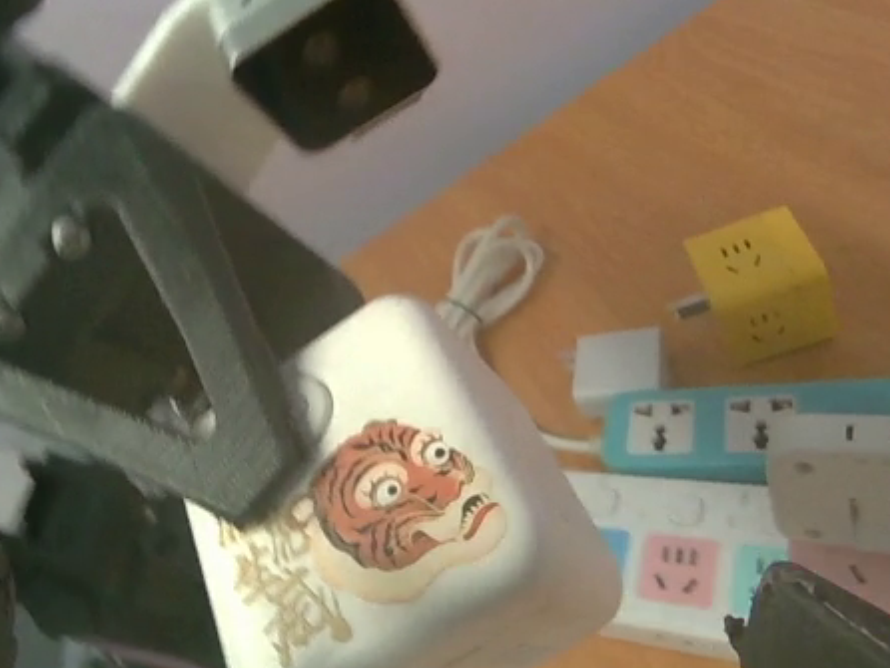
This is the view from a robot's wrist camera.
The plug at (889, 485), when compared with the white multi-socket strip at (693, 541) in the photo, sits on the right.
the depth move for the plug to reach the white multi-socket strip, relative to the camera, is farther
